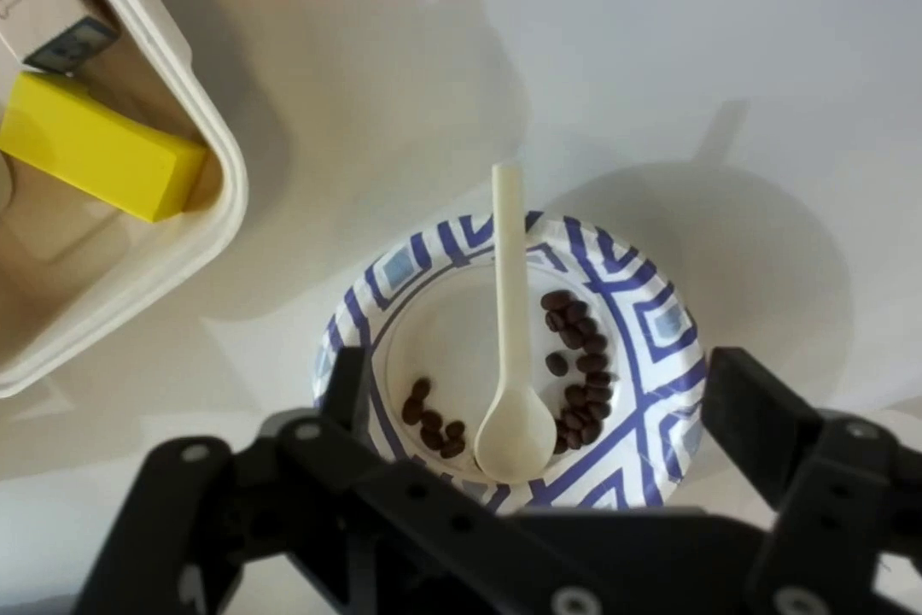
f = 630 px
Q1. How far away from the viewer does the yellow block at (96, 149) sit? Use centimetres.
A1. 22.4

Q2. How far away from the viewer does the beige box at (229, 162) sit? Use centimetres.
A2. 21.8

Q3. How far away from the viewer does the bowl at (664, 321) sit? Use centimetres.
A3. 23.0

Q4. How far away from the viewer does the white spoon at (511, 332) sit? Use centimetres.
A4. 24.1

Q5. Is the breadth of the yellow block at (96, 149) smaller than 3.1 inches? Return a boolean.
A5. true

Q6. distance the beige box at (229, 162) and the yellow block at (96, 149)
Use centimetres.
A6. 5.0

